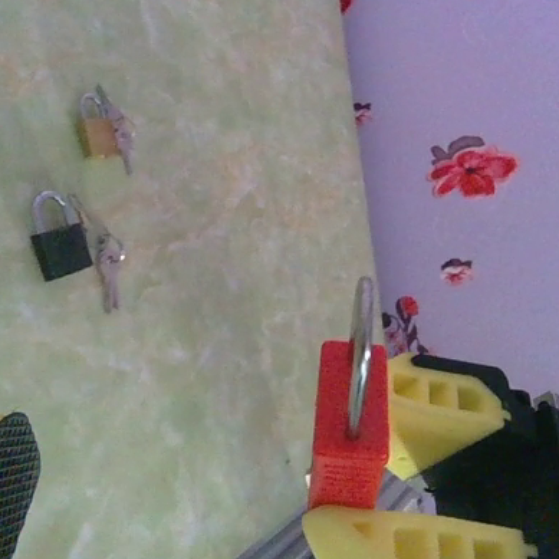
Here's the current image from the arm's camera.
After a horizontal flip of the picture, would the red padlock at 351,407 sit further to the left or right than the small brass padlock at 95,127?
Left.
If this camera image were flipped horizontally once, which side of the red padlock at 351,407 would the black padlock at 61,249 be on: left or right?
Right.
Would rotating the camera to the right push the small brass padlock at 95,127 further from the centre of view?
Yes.
